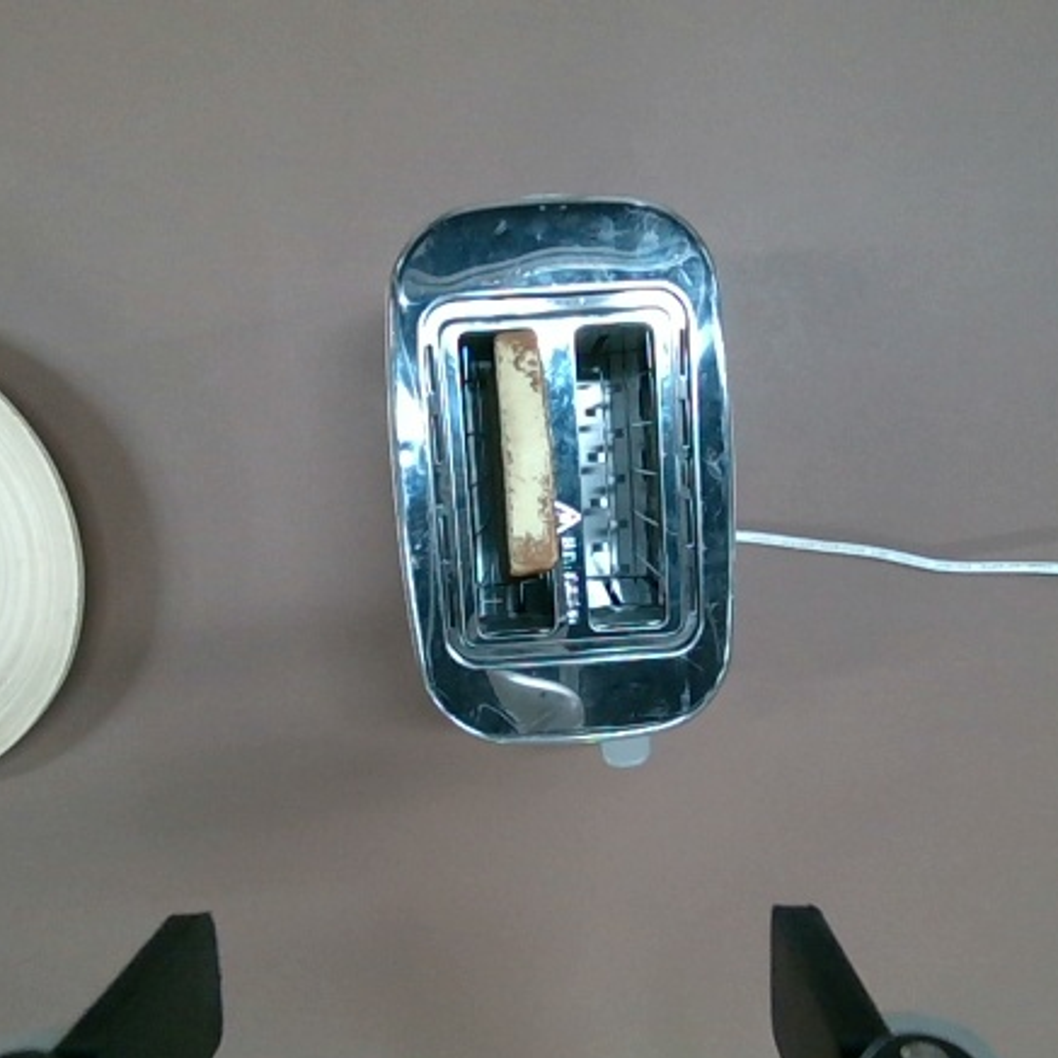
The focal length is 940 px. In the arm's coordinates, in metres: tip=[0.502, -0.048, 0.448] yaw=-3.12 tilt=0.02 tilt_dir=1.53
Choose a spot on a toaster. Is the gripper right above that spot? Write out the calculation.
Toaster: at (560, 405)
Going straight down, the gripper lands at: (529, 628)
Gap right in the picture ≈ 0.016 m
Gap up in the picture ≈ 0.103 m
Picture right, in the arm's axes = (cos(yaw), sin(yaw)) = (cos(-3.12), sin(-3.12)) = (-1.000, -0.022)
Picture up, in the arm's axes = (-sin(yaw), cos(yaw)) = (0.022, -1.000)
Move = gap right × picture right + gap up × picture up = 0.016 × (-1.000, -0.022) + 0.103 × (0.022, -1.000) = (-0.014, -0.103) m
Goal = tip + move = (0.502, -0.048) + (-0.014, -0.103) = (0.488, -0.151) m
Distance to move = √((-0.014)² + (-0.103)²) = 0.104 m
Lined up (within 0.02 m)? 0.104 ≥ 0.02, so no
